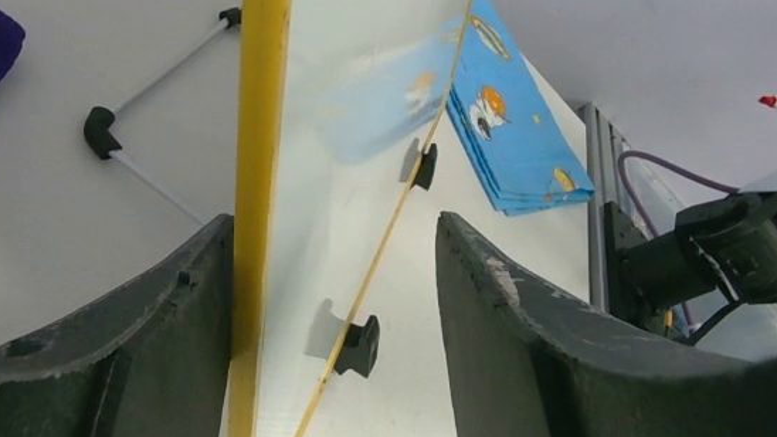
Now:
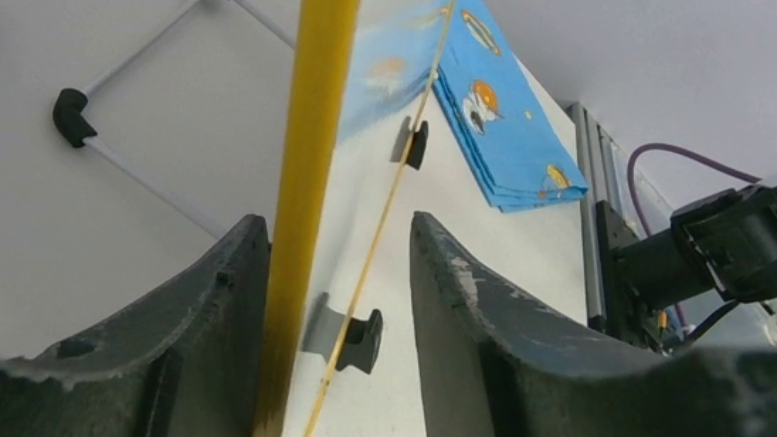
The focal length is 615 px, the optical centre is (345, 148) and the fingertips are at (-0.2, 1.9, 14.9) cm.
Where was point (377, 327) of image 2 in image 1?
[374, 332]
